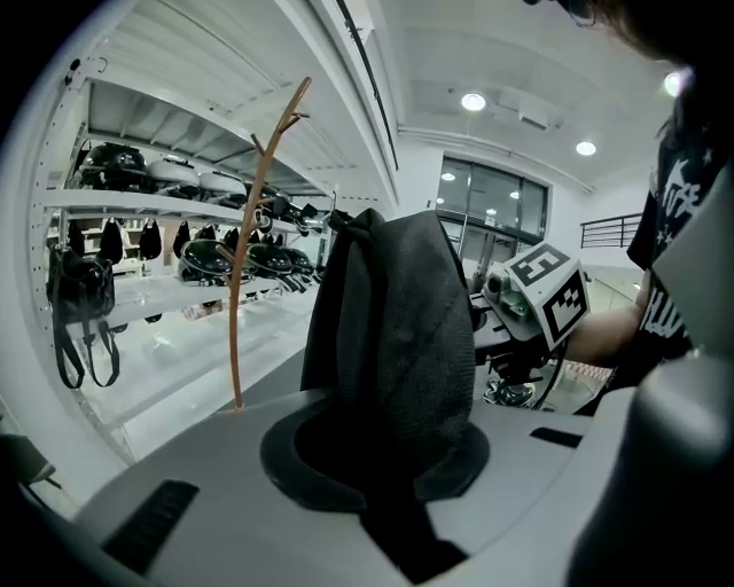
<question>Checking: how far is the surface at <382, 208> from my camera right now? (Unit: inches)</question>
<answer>Approximately 181.0 in.</answer>
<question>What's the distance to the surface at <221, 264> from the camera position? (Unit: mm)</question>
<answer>Approximately 833 mm.</answer>
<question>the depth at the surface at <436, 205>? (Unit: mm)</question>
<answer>Approximately 4537 mm.</answer>
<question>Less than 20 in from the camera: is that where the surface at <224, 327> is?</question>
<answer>Nope.</answer>
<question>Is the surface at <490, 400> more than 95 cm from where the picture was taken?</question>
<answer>Yep.</answer>
